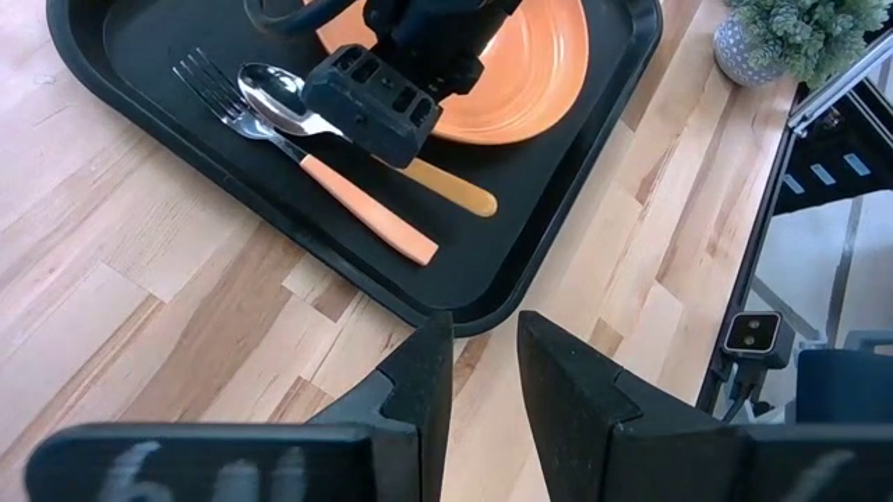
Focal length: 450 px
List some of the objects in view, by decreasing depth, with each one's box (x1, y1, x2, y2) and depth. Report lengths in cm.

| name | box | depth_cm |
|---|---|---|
| potted green plant | [714, 0, 892, 88] | 44.4 |
| small black camera | [723, 312, 795, 370] | 41.1 |
| orange plate | [318, 0, 589, 145] | 40.5 |
| black tray | [47, 0, 661, 336] | 28.3 |

